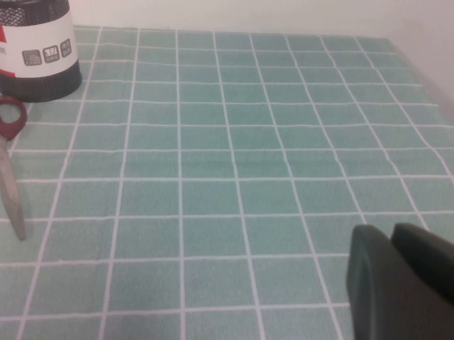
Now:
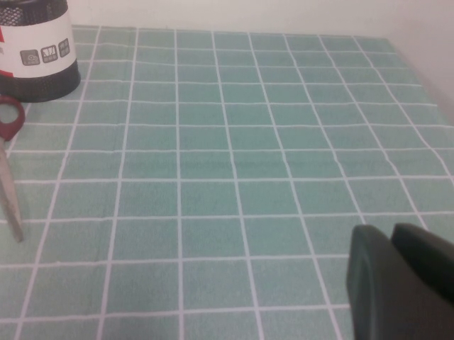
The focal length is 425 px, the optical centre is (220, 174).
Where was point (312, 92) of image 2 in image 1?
[313, 92]
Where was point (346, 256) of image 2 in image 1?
[346, 255]
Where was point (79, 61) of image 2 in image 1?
[81, 61]
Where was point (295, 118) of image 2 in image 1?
[296, 118]
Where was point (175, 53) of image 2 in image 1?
[176, 53]
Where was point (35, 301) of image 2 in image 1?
[37, 299]
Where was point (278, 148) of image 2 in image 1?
[279, 148]
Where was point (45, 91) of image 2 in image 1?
[47, 91]
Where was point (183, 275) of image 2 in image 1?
[184, 273]
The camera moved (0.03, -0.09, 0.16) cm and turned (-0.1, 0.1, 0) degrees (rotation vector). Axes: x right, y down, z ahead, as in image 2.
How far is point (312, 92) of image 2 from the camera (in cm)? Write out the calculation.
In image 1: (313, 92)
Lens distortion: small
Without the rotation = (313, 92) rotated by (0.1, -0.1, 0) degrees = (312, 91)
Parallax in y = 91 - 92 = -1 px, too small to triangulate
Depth ≈ 48.0 cm
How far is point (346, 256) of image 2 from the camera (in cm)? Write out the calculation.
In image 1: (346, 255)
Lens distortion: small
Without the rotation = (346, 255) rotated by (0.1, -0.1, 0) degrees = (345, 254)
Parallax in y = 254 - 256 = -2 px, too small to triangulate
Depth ≈ 31.9 cm
